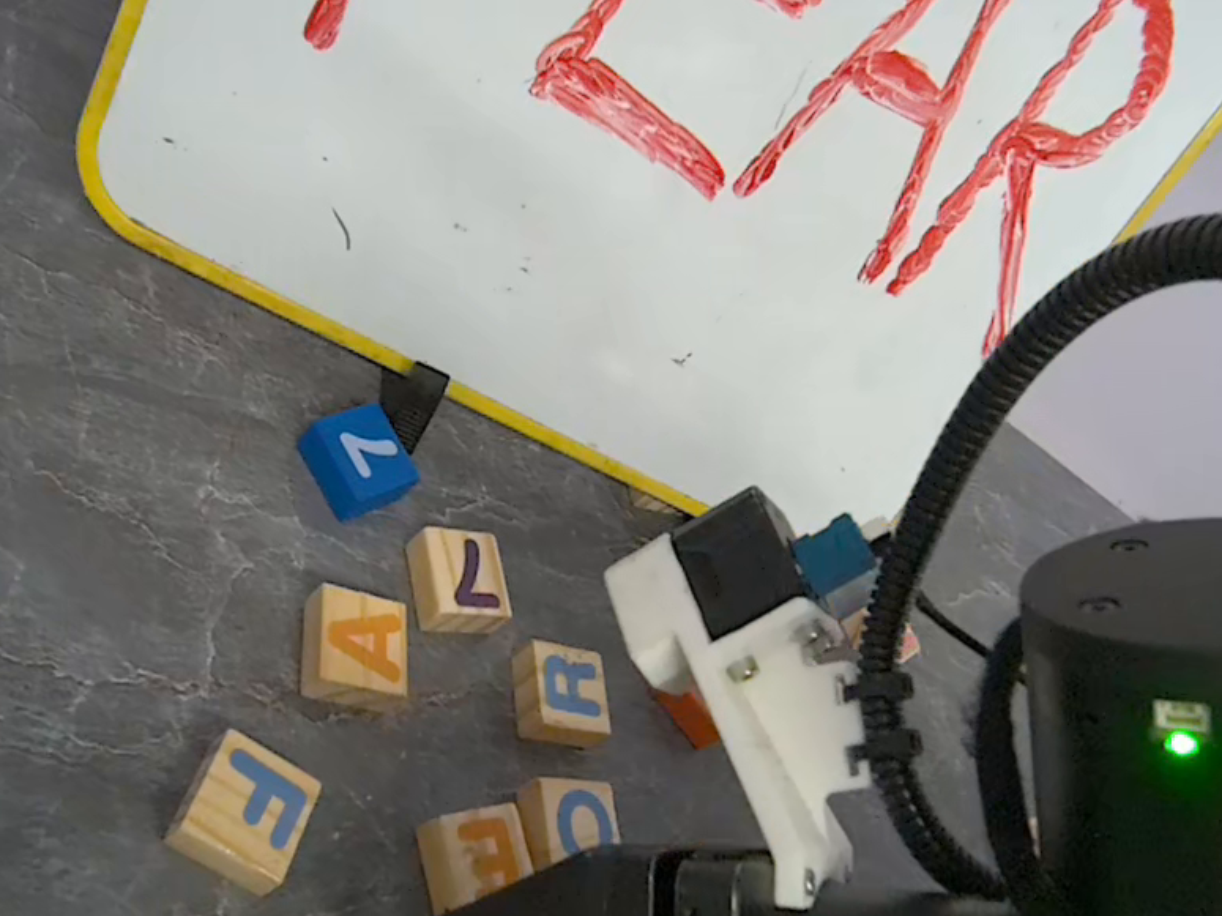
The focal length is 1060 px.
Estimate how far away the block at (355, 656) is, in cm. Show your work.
Physical size ≈ 3.3 cm
Edge pixels: (352, 705), (359, 592)
Size in pixels = √((359 − 352)² + (705 − 592)²) = 113 px
Distance = focal length × physical size / size in pixels = 1060 × 3.3 / 113 = 31.0 cm
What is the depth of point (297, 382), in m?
0.374
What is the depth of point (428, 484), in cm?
39.1
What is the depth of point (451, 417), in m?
0.412
